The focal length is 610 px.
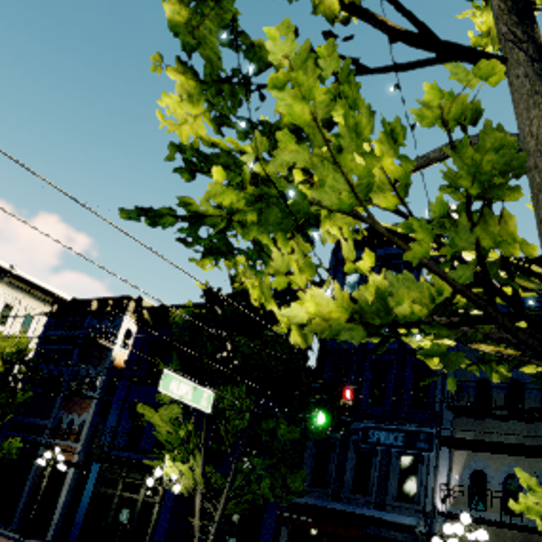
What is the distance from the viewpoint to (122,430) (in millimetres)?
28301

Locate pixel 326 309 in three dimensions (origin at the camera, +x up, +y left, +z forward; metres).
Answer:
(-0.14, -0.22, 2.45)

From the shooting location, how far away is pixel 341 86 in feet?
8.50

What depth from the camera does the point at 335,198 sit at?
2.35m

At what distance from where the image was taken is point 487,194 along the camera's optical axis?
7.07 ft

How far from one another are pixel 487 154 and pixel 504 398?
17.4 meters

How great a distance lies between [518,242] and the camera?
87.5 inches

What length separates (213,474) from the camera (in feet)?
70.5

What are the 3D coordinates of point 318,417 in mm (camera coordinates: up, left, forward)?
(-2619, -844, 11337)

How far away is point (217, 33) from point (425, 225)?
1949 millimetres

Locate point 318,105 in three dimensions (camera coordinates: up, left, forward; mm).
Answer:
(641, -179, 2298)

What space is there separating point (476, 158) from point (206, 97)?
2.20 m

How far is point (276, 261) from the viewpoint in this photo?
2.48m

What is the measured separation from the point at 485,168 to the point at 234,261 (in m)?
20.0

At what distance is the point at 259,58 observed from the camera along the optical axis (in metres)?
3.45

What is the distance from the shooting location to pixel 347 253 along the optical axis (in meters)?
2.86
